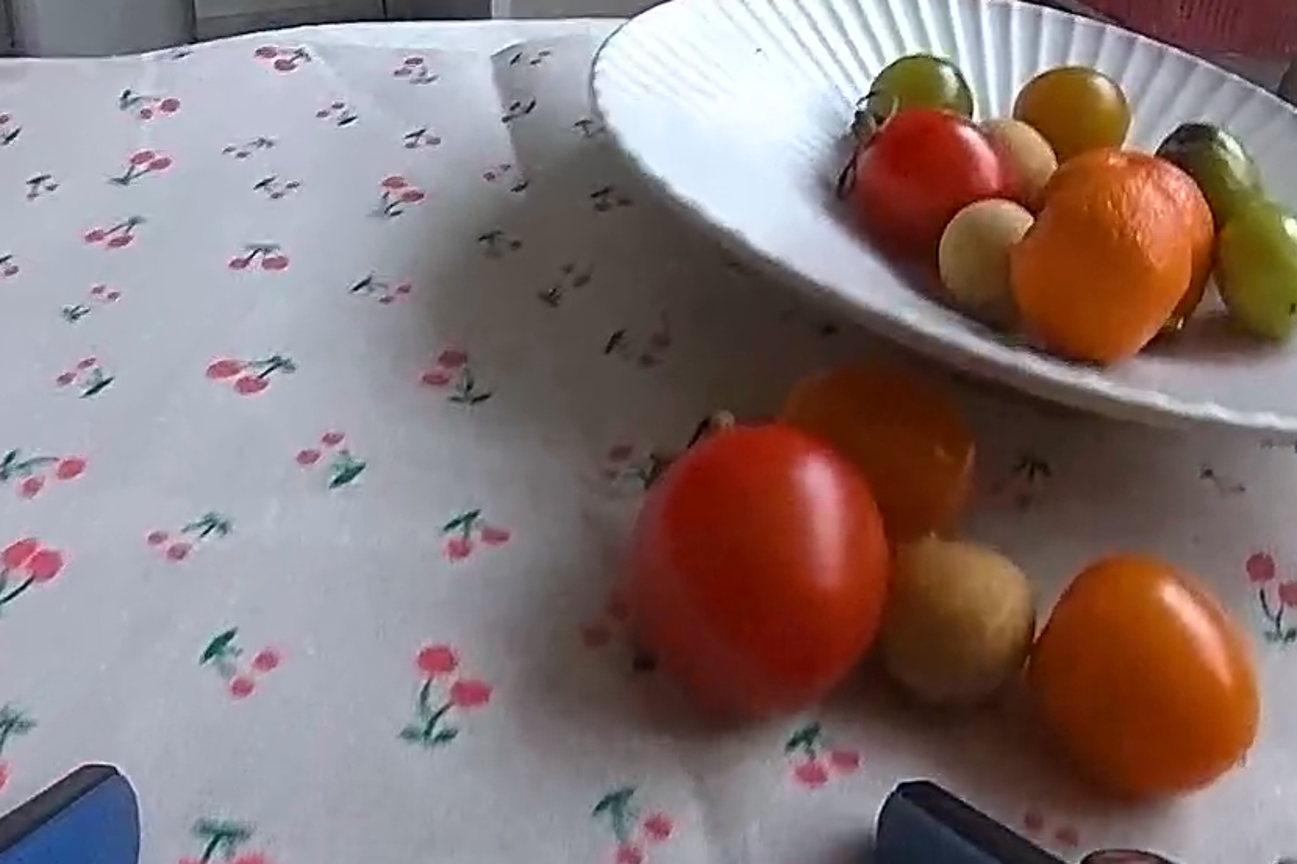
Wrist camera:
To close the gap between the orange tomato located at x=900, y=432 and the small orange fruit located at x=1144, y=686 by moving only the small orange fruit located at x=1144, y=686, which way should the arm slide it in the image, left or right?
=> left
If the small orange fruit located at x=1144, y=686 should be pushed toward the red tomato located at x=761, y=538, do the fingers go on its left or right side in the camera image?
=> right
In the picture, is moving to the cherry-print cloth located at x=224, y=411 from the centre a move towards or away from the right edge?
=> away from
